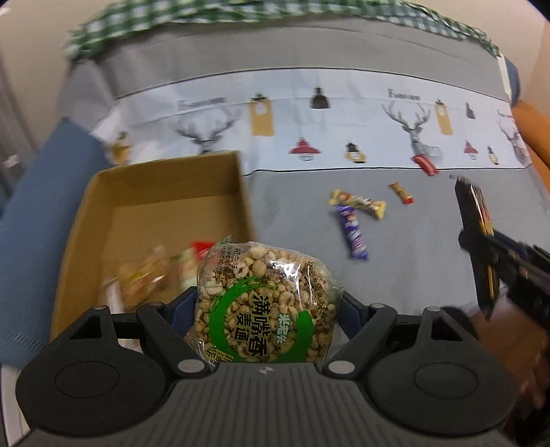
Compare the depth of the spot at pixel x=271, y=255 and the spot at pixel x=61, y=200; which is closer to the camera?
spot at pixel x=271, y=255

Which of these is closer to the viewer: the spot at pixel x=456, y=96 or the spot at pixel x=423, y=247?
spot at pixel x=423, y=247

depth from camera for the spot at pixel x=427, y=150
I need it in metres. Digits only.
0.625

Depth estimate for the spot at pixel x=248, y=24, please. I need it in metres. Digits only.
0.479

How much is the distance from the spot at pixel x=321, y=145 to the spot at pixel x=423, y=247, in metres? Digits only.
0.347

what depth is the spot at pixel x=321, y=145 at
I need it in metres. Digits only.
0.614

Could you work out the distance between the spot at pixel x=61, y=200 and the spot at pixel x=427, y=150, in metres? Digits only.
0.904

